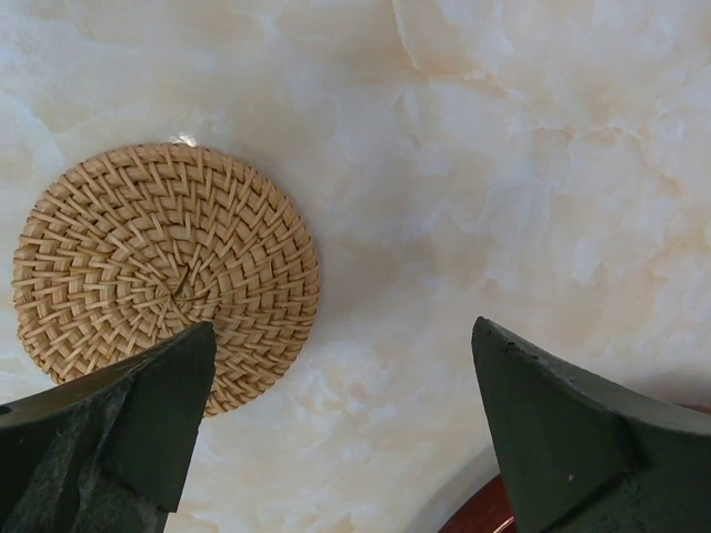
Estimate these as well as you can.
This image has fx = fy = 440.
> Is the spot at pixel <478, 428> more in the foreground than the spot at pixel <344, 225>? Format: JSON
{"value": false}
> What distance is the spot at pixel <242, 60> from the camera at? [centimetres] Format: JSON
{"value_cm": 13.6}
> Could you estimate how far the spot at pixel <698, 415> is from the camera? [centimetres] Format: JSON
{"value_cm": 7.3}
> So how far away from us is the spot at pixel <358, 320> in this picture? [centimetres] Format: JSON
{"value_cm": 17.2}
